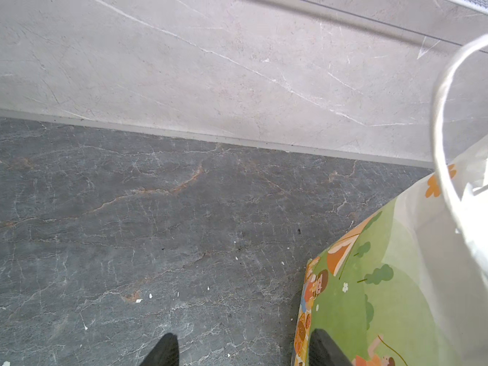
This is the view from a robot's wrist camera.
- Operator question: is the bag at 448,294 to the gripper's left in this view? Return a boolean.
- False
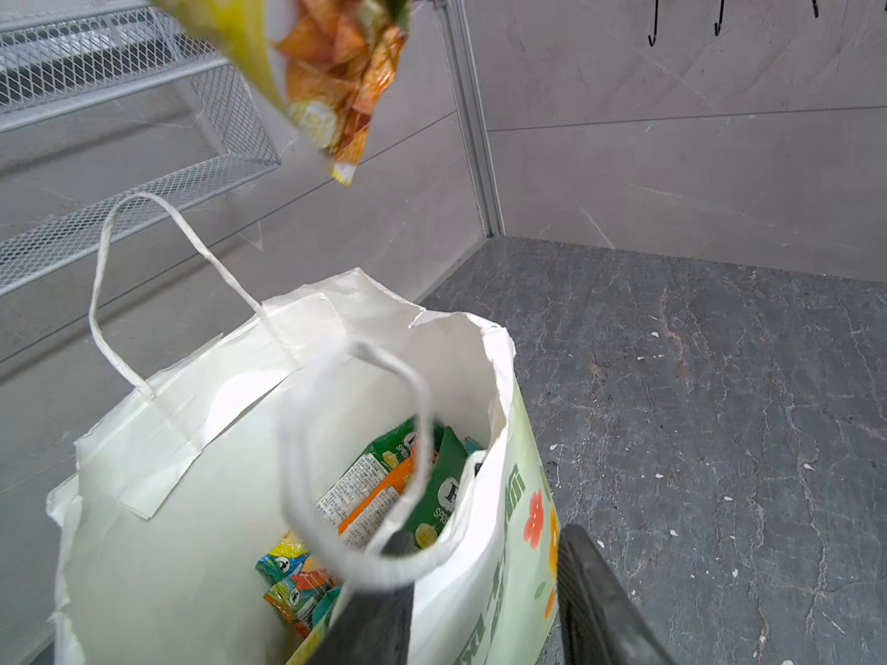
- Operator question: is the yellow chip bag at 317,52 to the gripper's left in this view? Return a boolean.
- True
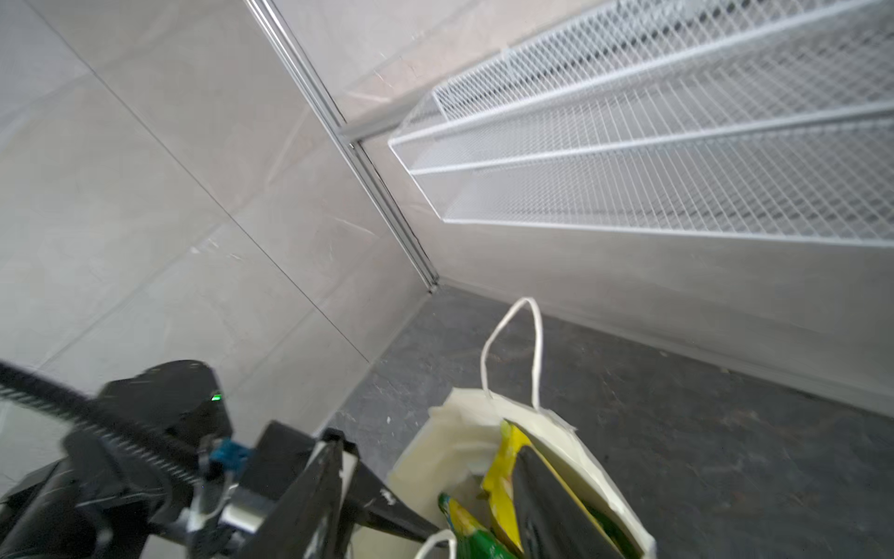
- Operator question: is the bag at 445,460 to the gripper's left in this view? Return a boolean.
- False
